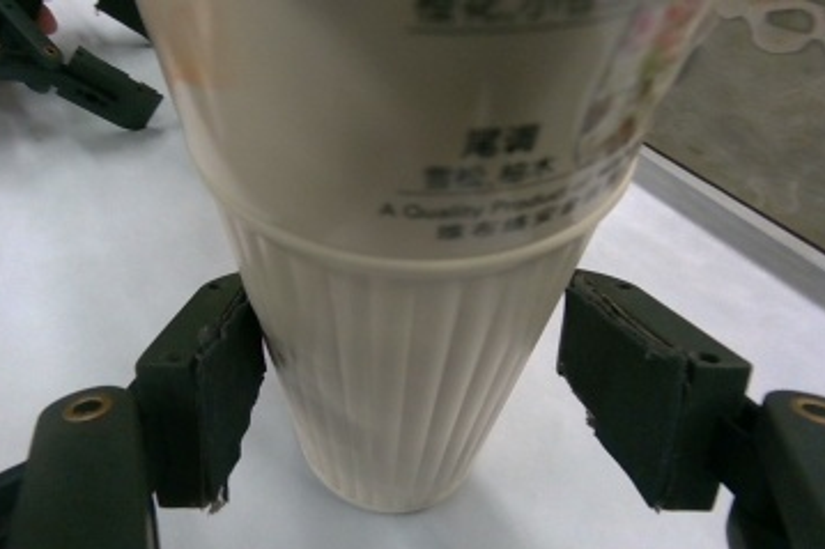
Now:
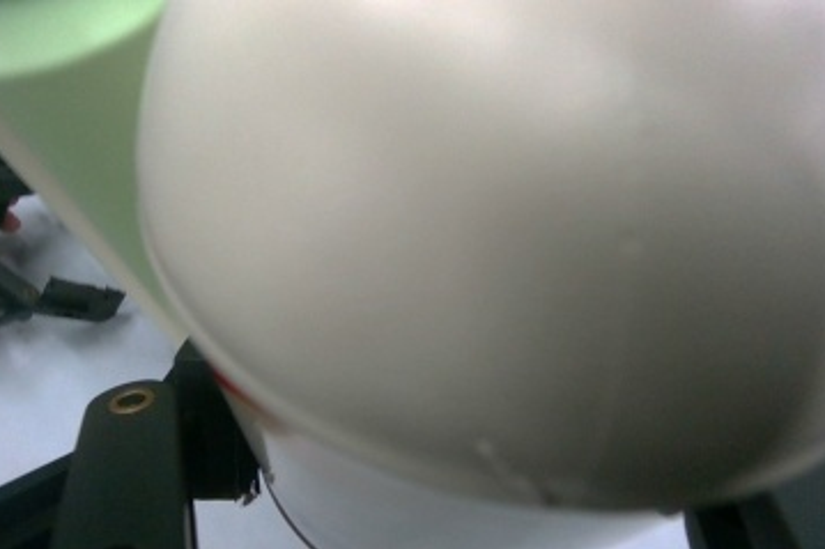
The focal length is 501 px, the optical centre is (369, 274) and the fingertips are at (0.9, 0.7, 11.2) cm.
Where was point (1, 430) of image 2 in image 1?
out of view
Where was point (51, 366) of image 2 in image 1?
[61, 166]
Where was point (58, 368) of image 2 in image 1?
[68, 169]
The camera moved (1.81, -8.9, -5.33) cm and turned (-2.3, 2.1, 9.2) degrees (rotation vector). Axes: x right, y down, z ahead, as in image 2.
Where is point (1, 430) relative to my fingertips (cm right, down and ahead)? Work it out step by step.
Match in image 1: out of view, so can't triangulate
Depth by eye ≈ 26.4 cm
Right of the camera ≈ -19.6 cm
Down from the camera ≈ 8.3 cm
Offset = (right, down, depth) - fingertips = (-19.6, 8.3, 26.4) - (0.9, 0.7, 11.2) = (-20.5, 7.6, 15.2) cm
Between the fingers? no
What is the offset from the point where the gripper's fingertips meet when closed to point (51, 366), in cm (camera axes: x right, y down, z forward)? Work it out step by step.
Match in image 1: (61, 166)
Lens distortion: small
With the camera's turn undone = (61, 166) rotated by (2.3, -2.1, -9.2) degrees = (17, 196)
Parallax in y = 196 - 366 = -170 px
Pixels from centre = 196 - 274 = -78 px
Depth = (focal length · move down - pixels from centre · move ahead) / parallax = (501 · (-8.9) - (-78) · (-5.33)) / (-170) = (-4458.9 - 415.74) / (-170) = -4874.64 / (-170) = 28.7 cm
Right of the camera = (x - centre x) · depth / focal length = (51 - 369) · 28.7 / 501 = -18.2 cm
Down from the camera = (y - centre y) · depth / focal length = (366 - 274) · 28.7 / 501 = 5.3 cm
Offset = (right, down, depth) - fingertips = (-18.2, 5.3, 28.7) - (0.9, 0.7, 11.2) = (-19.1, 4.6, 17.5) cm
Between the fingers? no
